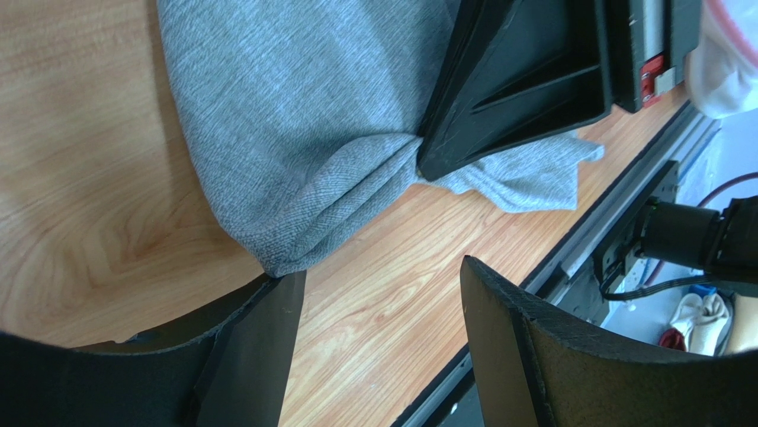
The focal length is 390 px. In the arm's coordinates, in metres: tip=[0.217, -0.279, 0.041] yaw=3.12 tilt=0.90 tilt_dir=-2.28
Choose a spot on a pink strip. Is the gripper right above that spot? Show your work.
Pink strip: pixel (732, 31)
Where the gripper would land: (334, 244)
Offset right in the picture ≈ 0.402 m
Offset up in the picture ≈ 0.145 m
Picture right, in the arm's axes = (cos(yaw), sin(yaw)) = (cos(3.12), sin(3.12)) = (-1.000, 0.022)
Picture up, in the arm's axes = (-sin(yaw), cos(yaw)) = (-0.022, -1.000)
Move = offset right * picture right + offset up * picture up = 0.402 * (-1.000, 0.022) + 0.145 * (-0.022, -1.000) = (-0.405, -0.136) m
Target = tip + move = (0.217, -0.279) + (-0.405, -0.136) = (-0.188, -0.415) m
Distance to move = sqrt((-0.405)^2 + (-0.136)^2) = 0.427 m
Lined up (within 0.02 m)? 0.427 >= 0.02, so no
